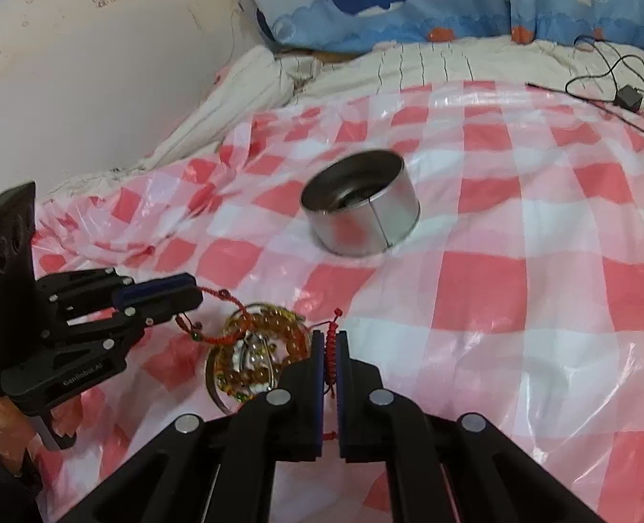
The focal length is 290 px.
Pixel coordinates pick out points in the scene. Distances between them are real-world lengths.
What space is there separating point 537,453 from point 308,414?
0.110 meters

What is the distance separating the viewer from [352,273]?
231 millimetres

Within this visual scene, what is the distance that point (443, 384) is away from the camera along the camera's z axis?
131 millimetres

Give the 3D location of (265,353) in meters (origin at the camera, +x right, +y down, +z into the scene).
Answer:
(-0.040, 0.064, 0.196)

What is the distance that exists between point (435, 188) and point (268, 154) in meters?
0.318

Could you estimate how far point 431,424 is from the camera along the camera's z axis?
2.74 inches

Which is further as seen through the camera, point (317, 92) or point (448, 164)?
point (317, 92)

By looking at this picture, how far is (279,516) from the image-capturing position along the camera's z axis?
10.1 centimetres

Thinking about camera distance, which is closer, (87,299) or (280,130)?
(87,299)

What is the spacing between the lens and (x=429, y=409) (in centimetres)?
12.6

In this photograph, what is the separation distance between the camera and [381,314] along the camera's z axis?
0.178 m

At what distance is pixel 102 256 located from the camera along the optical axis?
40.3cm

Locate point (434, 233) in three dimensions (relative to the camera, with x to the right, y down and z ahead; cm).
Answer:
(8.6, -2.2, 21.3)

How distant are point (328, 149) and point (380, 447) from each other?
443 mm

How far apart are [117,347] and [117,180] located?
0.599m

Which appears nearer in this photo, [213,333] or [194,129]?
[213,333]

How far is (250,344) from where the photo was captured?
206 millimetres
